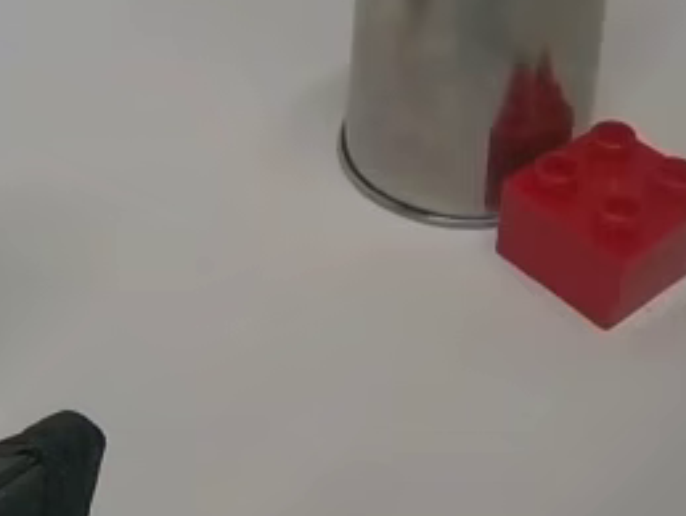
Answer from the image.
Q: How far is the spot at (441, 459) located from the spot at (488, 340), in centimeters? Format: JSON
A: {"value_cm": 3.1}
Q: Give me the range from the camera to the spot at (647, 355). Use centimeters. Format: JSON
A: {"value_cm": 19.6}
Q: If I'm looking through this camera, how far away is the spot at (295, 154), in centimeters? Format: JSON
A: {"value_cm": 24.6}
Q: Depth to the spot at (565, 38), please. Use centimeters. Format: JSON
A: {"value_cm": 20.8}
Q: the spot at (250, 136) vs the spot at (488, 340), which is further away
Format: JSON
A: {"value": "spot at (250, 136)"}
Q: From where this photo was taken, how far away is the spot at (441, 459), in centimeters? Format: JSON
A: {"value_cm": 17.9}
